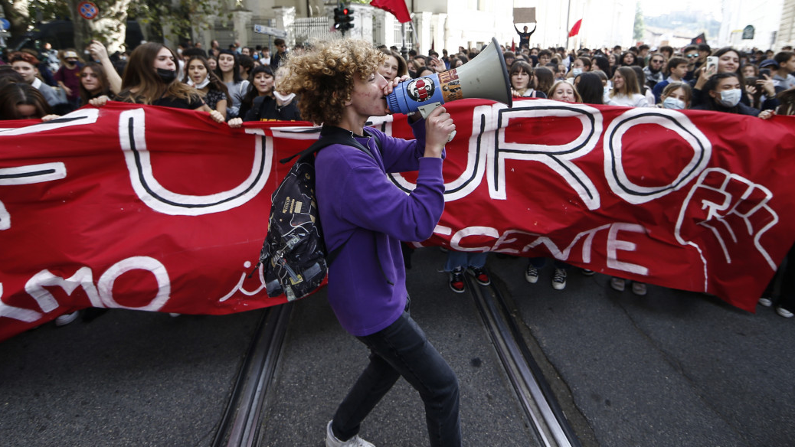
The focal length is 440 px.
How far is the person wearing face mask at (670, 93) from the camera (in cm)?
449.2
